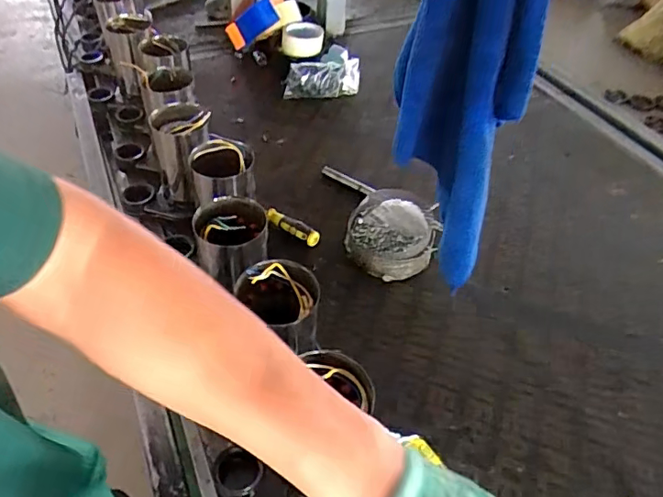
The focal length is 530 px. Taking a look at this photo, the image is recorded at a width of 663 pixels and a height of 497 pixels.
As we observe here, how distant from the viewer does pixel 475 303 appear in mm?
791

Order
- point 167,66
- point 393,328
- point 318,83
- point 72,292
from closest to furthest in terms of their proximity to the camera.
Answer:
point 72,292 → point 393,328 → point 167,66 → point 318,83

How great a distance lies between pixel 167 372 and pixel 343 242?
541mm

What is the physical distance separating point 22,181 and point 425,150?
13.87 inches

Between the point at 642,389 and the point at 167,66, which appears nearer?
the point at 642,389

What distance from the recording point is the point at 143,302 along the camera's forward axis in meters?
0.32

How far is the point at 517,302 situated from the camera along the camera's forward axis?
80.4cm

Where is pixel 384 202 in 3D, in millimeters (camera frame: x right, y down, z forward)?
(85, -75, 865)

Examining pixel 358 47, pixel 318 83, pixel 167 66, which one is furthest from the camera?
pixel 358 47

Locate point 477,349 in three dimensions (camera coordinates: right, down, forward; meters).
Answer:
(0.197, 0.138, 0.736)

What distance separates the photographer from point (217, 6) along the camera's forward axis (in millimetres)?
1387

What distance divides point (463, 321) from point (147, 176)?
592 millimetres

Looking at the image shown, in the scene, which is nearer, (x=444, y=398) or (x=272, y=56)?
(x=444, y=398)

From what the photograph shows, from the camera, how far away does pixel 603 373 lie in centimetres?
72.7

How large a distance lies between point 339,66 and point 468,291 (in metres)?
0.64

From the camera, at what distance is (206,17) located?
1327mm

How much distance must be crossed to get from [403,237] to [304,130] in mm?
371

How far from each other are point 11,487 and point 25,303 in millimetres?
110

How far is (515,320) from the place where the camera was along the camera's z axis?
77.7 centimetres

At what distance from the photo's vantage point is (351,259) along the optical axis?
0.82 meters

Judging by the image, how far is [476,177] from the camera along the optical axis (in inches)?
17.93

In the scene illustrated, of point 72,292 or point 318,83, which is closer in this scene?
point 72,292

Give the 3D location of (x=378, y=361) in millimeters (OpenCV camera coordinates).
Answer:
(62, 151, 710)
